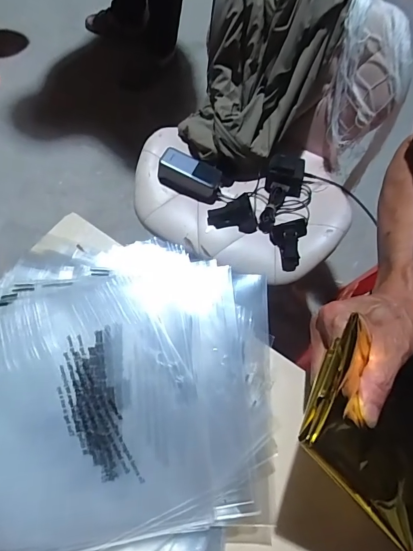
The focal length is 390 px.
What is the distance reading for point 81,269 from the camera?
14.39 inches

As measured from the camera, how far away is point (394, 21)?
67.4 centimetres

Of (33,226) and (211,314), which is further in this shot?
(33,226)

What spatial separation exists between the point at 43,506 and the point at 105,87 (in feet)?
4.762

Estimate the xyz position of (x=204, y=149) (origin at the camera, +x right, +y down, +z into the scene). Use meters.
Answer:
(-0.005, -0.277, 0.843)

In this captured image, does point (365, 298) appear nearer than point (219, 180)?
Yes

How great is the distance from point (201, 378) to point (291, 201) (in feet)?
1.970

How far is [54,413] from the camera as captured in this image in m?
0.317

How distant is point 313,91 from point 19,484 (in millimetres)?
830

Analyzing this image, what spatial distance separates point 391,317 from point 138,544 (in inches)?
10.06

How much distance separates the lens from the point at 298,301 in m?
1.221

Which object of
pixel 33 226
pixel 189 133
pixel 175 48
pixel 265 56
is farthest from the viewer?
pixel 175 48

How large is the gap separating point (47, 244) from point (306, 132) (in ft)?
2.300

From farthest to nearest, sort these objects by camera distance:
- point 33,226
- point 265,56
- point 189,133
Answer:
1. point 33,226
2. point 189,133
3. point 265,56

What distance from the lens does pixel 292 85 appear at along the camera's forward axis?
30.76 inches

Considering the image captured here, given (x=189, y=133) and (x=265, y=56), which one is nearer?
(x=265, y=56)

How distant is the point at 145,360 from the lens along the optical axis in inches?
13.10

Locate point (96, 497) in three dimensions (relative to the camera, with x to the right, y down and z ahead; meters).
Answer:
(-0.081, 0.163, 0.293)

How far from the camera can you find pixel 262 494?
321 millimetres

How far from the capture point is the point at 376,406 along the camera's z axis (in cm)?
28.3

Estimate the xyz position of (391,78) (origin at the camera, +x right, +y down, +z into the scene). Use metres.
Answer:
(0.340, -0.362, 0.695)

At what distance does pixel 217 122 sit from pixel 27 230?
0.864 m

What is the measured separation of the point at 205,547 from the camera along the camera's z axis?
285mm
